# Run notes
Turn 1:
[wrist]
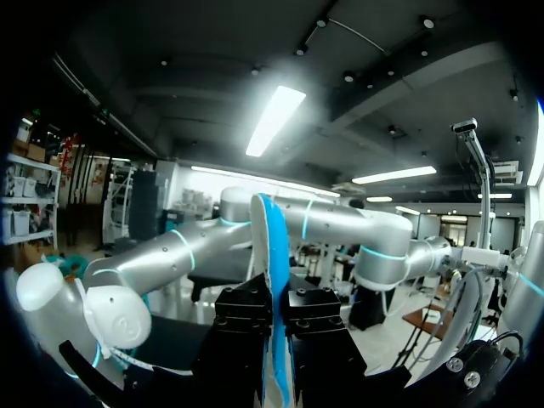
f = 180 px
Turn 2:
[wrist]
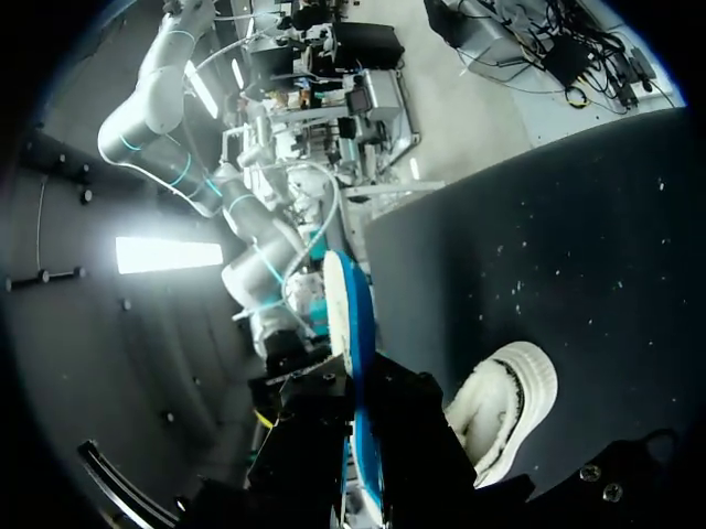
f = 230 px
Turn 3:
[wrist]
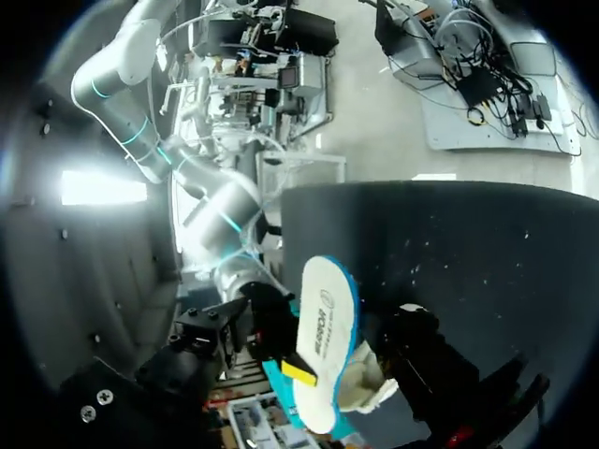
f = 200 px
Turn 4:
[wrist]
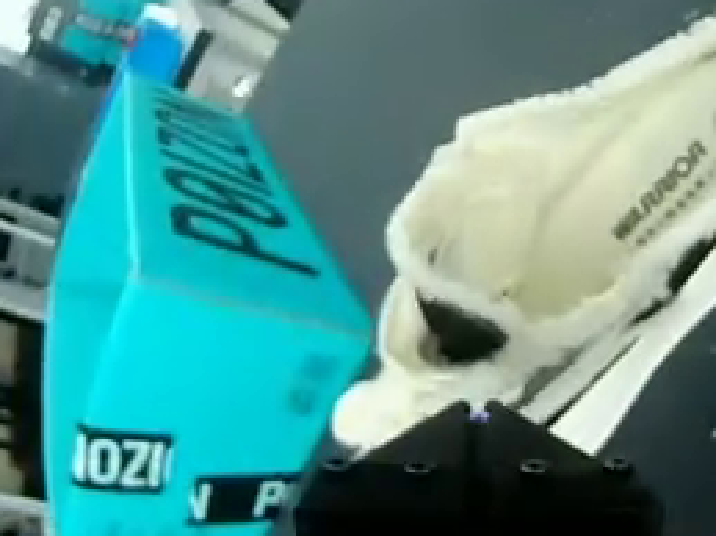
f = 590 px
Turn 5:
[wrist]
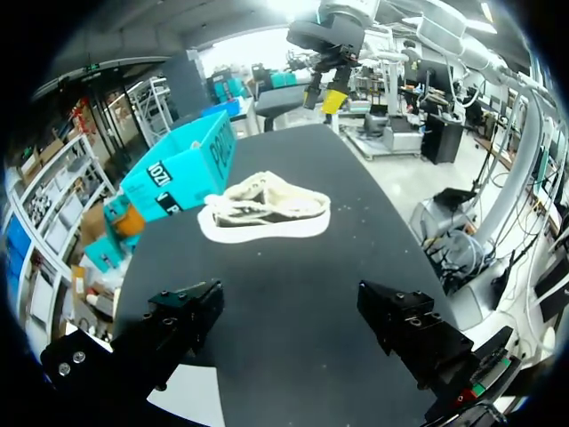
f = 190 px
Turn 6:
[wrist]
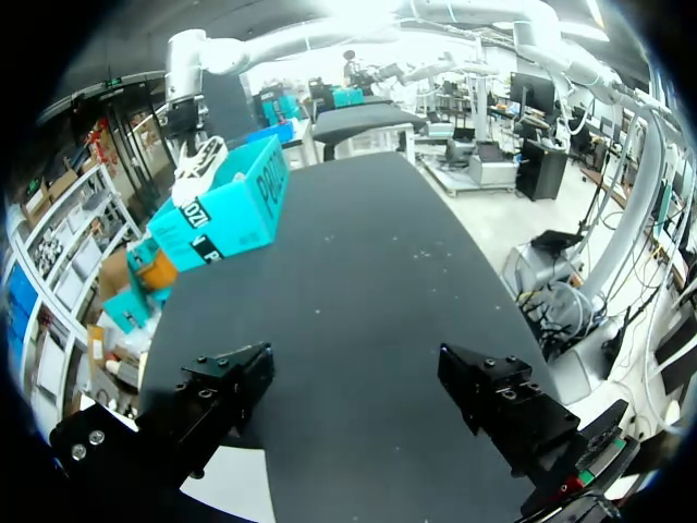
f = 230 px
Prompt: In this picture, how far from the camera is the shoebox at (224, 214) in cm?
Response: 39 cm

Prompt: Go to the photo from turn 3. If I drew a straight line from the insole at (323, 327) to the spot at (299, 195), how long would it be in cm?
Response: 45 cm

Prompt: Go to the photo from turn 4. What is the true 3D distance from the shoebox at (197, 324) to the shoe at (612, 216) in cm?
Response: 21 cm

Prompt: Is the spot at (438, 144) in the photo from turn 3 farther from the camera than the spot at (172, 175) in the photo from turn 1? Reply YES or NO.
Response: NO

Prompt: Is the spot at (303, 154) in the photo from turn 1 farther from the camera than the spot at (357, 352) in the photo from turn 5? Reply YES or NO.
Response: YES

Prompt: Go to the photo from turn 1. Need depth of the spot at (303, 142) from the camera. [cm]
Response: 330 cm

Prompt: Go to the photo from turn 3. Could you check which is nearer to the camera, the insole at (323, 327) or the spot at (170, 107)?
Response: the insole at (323, 327)

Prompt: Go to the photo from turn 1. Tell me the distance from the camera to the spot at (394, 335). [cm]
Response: 61 cm

